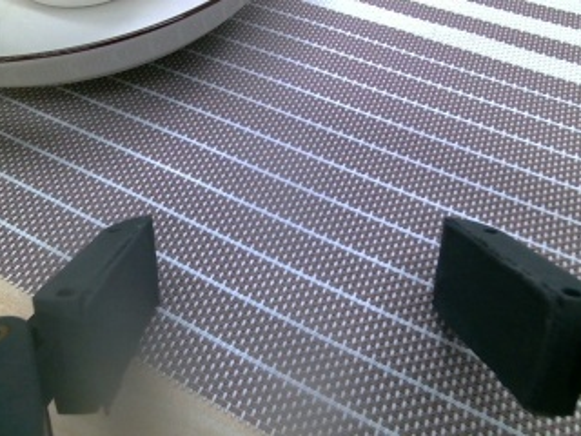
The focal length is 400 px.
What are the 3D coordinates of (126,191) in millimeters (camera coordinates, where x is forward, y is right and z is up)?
(117, -50, 8)

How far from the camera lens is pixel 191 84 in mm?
141

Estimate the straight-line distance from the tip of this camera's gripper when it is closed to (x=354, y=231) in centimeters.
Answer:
1.8

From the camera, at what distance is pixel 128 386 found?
0.299 feet

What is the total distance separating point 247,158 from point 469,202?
0.228ft

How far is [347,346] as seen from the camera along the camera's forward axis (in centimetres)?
10.0

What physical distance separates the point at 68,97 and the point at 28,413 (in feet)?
0.41

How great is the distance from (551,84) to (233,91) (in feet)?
0.38

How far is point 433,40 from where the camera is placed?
0.16 meters

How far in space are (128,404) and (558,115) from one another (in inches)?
6.41

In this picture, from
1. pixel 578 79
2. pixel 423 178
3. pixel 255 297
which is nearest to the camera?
pixel 255 297

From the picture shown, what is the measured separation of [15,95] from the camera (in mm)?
134

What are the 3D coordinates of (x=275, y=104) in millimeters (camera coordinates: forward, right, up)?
(139, -6, 40)

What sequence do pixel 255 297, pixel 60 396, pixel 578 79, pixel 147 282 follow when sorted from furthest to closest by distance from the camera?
pixel 578 79 > pixel 255 297 > pixel 147 282 > pixel 60 396

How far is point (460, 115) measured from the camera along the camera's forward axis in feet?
0.46

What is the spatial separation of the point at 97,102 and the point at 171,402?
10.3 centimetres

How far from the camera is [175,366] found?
0.309ft

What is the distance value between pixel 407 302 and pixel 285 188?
48 mm

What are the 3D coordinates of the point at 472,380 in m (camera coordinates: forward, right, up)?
(0.098, 0.044, -0.039)

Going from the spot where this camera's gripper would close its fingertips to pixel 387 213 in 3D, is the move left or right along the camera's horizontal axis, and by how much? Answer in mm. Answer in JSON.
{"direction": "right", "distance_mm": 28}

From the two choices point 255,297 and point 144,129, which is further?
point 144,129

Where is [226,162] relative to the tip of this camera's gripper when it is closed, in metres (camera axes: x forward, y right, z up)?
(0.012, -0.021, 0.024)

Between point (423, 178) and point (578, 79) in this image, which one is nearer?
point (423, 178)

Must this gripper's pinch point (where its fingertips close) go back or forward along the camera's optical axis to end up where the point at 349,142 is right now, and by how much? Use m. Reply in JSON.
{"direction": "forward", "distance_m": 0.019}

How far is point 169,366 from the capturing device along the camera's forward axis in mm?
94

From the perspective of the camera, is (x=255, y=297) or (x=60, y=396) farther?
(x=255, y=297)

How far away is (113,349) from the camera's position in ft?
0.21
